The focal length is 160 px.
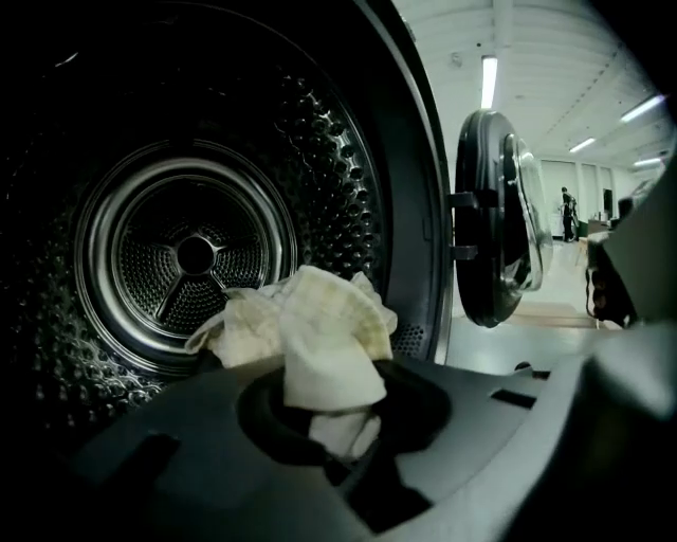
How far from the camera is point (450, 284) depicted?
0.195m

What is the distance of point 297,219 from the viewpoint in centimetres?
47.8

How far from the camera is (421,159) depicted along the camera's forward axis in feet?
0.473

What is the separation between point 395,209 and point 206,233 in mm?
438

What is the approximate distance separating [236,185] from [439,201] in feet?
1.579

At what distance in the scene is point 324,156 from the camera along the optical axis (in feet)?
0.974

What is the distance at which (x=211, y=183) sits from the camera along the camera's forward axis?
0.323m

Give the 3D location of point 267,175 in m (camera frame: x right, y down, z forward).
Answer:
(-0.209, -0.278, 0.404)

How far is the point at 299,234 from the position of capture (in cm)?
49.8

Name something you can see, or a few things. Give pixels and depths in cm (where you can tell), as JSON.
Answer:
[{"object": "cream cloth", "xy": [316, 340]}, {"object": "drum", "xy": [190, 254], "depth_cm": 31.0}]

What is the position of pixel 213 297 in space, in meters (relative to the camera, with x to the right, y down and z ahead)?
(-0.333, 0.074, 0.358)

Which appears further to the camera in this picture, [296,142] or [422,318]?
[296,142]

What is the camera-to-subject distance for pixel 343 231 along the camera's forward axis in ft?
1.267

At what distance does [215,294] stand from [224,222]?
197 millimetres

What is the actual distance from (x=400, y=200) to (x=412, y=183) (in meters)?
0.028

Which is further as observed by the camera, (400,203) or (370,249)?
(370,249)

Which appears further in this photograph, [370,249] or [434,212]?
[370,249]

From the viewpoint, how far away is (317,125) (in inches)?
9.61
